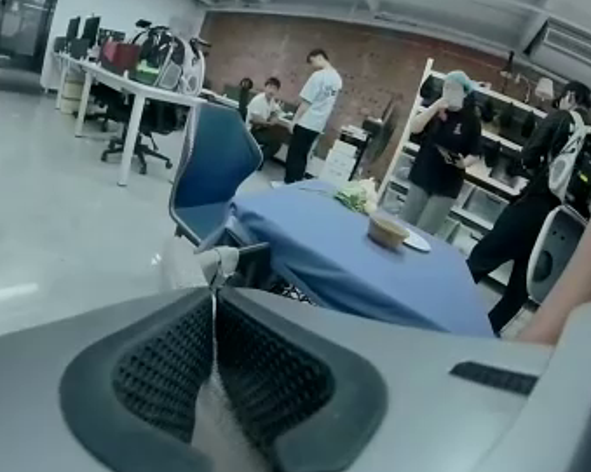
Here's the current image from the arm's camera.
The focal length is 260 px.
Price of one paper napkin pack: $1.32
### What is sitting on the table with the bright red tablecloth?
The tablecloth is blue, not red.

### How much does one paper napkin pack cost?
One paper napkin pack costs $1.32.

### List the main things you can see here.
There are people, desks, chairs, a cloth-covered table with a brown bowl and pale flowers, shelves and a brick wall.

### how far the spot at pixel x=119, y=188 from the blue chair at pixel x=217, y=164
Around 115 cm, point to point.

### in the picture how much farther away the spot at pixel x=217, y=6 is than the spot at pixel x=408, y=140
Depth difference is 66 cm.

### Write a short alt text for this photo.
A tilted view of an office-like room with several people, a cloth-covered table and a brick wall at the back.

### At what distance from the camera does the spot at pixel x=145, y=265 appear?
Around 118 cm.

